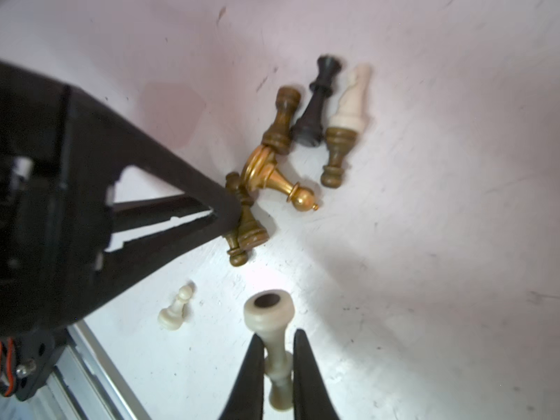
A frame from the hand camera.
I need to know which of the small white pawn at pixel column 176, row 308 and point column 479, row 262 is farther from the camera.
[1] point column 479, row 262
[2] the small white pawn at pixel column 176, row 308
2
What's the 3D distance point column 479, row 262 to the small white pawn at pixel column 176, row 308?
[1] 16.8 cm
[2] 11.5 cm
1
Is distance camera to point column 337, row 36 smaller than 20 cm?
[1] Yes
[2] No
1
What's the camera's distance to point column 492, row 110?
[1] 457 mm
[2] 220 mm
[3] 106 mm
3
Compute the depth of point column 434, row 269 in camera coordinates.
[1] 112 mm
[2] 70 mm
1
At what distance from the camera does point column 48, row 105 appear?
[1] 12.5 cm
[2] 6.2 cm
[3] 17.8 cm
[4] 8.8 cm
2
